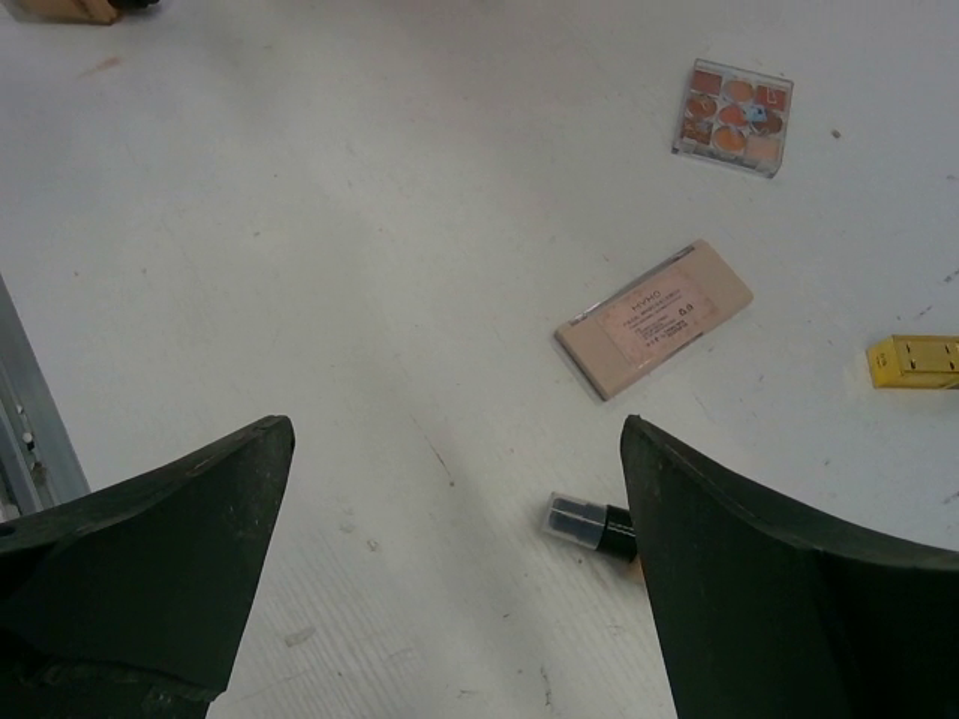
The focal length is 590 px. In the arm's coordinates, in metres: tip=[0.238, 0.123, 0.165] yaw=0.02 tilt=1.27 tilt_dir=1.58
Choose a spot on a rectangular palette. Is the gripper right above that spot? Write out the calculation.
Rectangular palette: at (734, 119)
Spot straight below the gripper: (455, 516)
Error right in the image ≈ 0.171 m
Error up in the image ≈ 0.246 m
Image right, in the arm's axes = (cos(yaw), sin(yaw)) = (cos(0.02), sin(0.02)) = (1.000, 0.020)
Image up, in the arm's axes = (-sin(yaw), cos(yaw)) = (-0.020, 1.000)
Move = error right × image right + error up × image up = 0.171 × (1.000, 0.020) + 0.246 × (-0.020, 1.000) = (0.166, 0.249) m
New position = tip + move = (0.238, 0.123) + (0.166, 0.249) = (0.404, 0.372) m
Length of the move = √(0.166² + 0.249²) = 0.299 m
Lined up (within 0.02 m)? 0.299 ≥ 0.02, so no
